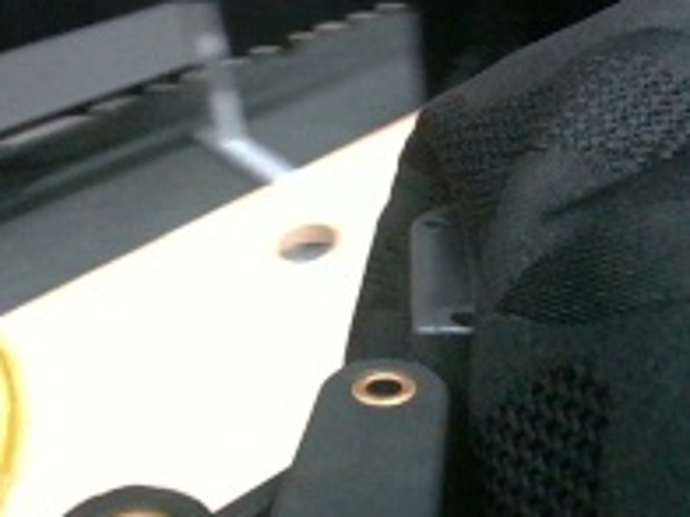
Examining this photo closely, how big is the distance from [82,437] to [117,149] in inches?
70.73

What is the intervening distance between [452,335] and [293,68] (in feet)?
7.85

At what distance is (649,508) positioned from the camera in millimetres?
60

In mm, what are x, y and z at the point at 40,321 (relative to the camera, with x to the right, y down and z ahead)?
(-192, 40, 504)

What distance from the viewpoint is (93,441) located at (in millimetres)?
413

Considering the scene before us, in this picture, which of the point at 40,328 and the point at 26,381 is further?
the point at 40,328

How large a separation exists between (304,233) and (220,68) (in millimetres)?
1408

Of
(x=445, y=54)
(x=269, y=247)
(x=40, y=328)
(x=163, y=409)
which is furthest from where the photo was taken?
(x=445, y=54)

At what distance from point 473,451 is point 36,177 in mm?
2119

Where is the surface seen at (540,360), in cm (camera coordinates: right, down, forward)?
(1.9, 1.0, 7.1)

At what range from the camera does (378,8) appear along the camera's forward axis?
8.626 ft

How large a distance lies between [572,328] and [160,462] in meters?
0.36

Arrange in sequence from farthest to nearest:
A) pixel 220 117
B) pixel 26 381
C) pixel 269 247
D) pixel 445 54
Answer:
pixel 220 117, pixel 445 54, pixel 269 247, pixel 26 381

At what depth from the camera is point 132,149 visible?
2.10m

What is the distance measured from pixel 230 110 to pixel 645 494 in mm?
1927

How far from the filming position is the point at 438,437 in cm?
7.0

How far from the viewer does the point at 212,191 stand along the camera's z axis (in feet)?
6.09

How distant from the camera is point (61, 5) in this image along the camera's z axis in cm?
173.7

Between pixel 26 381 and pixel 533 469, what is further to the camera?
pixel 26 381

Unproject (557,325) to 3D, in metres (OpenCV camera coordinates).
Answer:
(0.020, 0.006, 0.071)

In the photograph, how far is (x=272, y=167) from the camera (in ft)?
6.06

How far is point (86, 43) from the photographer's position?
1.70m

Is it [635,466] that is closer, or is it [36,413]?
[635,466]
